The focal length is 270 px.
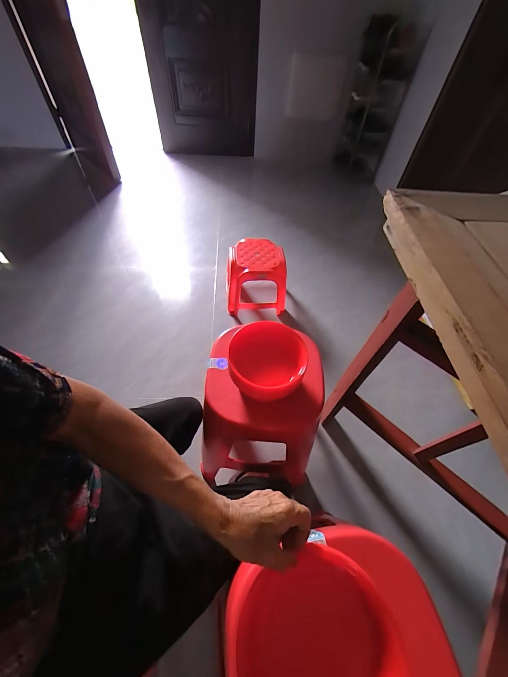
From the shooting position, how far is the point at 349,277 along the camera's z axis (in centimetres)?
157.1

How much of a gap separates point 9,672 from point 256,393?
440mm

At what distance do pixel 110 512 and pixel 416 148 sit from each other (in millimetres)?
2408

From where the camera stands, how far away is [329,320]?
141.4cm

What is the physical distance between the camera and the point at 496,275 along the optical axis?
0.310 meters

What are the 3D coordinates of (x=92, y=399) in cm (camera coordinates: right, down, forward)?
(-17.3, 6.5, 29.3)

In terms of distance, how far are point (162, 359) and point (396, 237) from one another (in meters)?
1.083

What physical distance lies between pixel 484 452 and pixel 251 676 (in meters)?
1.002

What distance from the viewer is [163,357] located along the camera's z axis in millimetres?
1254

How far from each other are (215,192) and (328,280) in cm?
126.9

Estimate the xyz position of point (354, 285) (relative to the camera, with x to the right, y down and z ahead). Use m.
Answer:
(0.556, -0.295, 1.504)

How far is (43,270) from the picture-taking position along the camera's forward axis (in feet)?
5.558

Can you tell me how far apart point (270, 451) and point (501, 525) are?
665 mm

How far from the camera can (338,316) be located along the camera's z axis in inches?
55.88

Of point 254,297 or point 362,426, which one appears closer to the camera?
point 362,426

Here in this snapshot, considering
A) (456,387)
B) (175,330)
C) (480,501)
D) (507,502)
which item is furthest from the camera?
(175,330)

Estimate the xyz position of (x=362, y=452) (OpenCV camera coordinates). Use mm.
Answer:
(394, 416, 987)

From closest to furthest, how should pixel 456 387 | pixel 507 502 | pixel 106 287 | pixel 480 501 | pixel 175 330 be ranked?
pixel 480 501 < pixel 507 502 < pixel 456 387 < pixel 175 330 < pixel 106 287

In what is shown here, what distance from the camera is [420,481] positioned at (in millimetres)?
894

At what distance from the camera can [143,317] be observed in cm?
145.3

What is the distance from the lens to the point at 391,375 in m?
1.243

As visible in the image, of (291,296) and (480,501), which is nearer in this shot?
(480,501)
